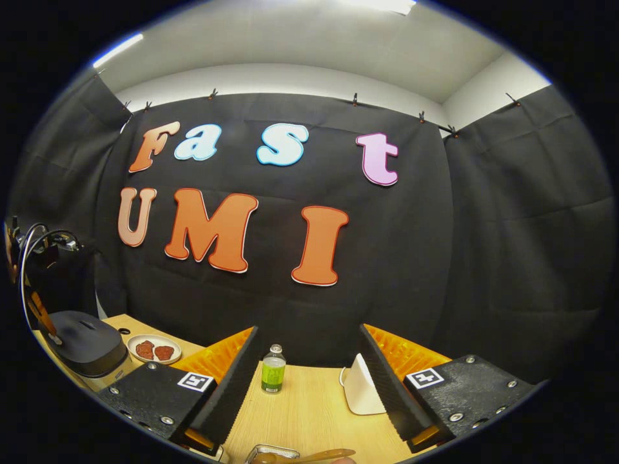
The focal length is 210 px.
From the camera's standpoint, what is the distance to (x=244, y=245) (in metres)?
0.666

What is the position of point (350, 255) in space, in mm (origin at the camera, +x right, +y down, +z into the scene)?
(139, 90, 684)

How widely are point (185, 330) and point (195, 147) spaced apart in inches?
32.71

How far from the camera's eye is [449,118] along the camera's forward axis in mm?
1395

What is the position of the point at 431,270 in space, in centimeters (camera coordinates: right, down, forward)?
(47.5, 16.7, 68.9)

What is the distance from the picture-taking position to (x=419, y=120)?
84.4cm

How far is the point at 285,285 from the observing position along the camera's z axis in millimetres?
659

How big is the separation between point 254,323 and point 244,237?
345mm

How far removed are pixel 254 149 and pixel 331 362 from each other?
958 mm

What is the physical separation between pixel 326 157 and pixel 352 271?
1.581ft

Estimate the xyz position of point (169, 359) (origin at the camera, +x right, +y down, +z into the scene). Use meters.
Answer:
(-0.420, 0.431, 0.385)

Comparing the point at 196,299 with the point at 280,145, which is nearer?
the point at 196,299

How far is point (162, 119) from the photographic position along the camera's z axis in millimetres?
671

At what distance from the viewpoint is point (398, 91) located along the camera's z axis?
1.382 m

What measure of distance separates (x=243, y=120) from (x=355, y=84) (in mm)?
1326

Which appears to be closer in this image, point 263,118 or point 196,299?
point 196,299

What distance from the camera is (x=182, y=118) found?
0.685 metres

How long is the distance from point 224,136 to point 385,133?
0.693m

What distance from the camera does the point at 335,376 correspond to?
512mm

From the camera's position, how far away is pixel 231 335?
0.622 m
